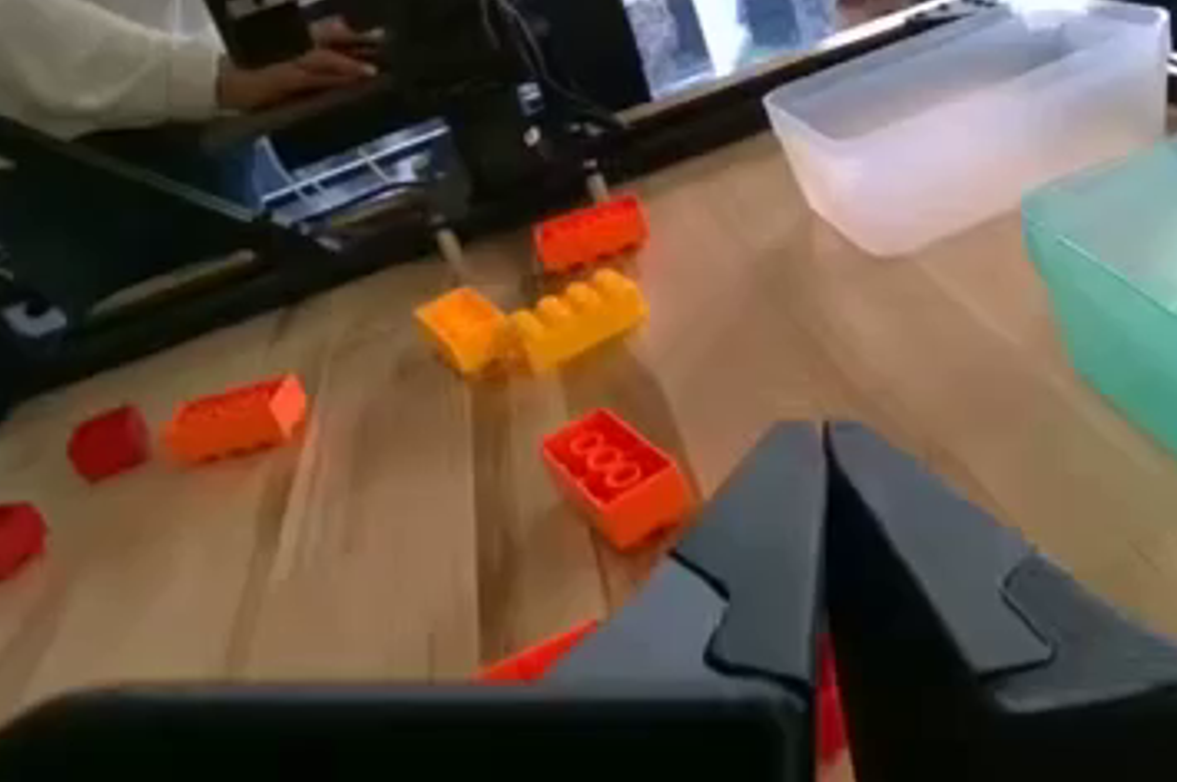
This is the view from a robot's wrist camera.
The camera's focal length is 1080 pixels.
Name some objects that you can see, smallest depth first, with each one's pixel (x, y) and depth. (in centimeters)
orange toy brick: [624, 485], 38.4 cm
clear plastic bin: [903, 147], 49.9 cm
yellow toy brick: [605, 306], 53.7 cm
orange toy brick: [210, 429], 53.9 cm
yellow toy brick: [465, 329], 53.9 cm
red toy brick: [114, 442], 56.3 cm
orange toy brick: [618, 226], 63.2 cm

